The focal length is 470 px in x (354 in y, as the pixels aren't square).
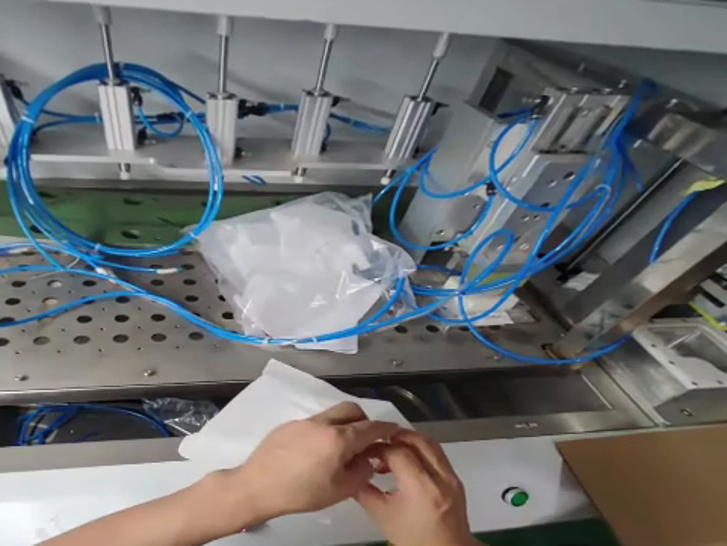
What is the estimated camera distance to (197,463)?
15.99 inches

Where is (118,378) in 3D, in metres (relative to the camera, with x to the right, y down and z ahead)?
(-0.294, 0.163, 0.513)

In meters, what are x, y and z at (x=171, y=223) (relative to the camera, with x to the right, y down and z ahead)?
(-0.341, -0.119, 0.839)

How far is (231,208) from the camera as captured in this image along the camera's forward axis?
107.4cm

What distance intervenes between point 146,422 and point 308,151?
69.9 cm

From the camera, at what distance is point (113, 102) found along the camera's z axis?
0.658m

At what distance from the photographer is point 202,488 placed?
11.56 inches

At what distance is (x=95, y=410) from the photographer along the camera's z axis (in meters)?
0.799

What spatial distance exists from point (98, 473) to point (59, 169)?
90.2 centimetres

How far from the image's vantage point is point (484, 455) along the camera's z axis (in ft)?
2.017

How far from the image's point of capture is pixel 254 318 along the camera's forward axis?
0.630m

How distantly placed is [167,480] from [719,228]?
26.42 inches

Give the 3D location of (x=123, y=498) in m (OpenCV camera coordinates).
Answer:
(-0.245, 0.308, 0.407)

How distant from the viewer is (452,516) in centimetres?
34.0

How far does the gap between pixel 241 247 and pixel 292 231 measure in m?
0.082

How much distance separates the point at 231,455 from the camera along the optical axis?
15.52 inches

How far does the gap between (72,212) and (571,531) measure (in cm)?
158.8
